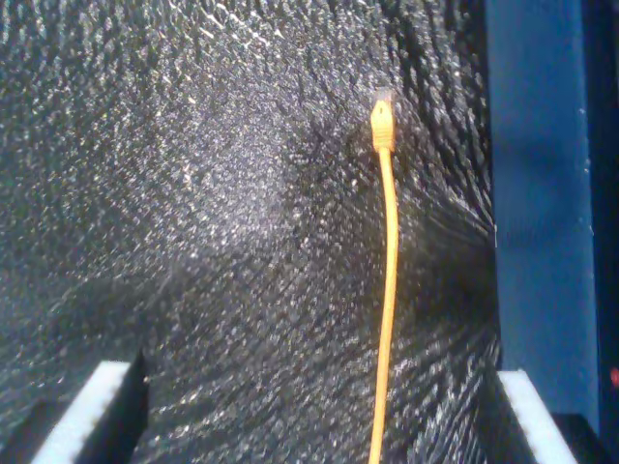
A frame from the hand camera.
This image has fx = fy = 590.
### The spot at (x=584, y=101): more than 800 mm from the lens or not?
No

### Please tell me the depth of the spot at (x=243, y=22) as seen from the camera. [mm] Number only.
346

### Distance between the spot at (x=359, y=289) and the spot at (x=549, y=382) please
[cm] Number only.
12.5

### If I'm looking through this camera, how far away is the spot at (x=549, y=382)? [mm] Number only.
348

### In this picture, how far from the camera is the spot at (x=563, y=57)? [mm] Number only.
352

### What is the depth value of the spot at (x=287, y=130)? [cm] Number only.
34.4

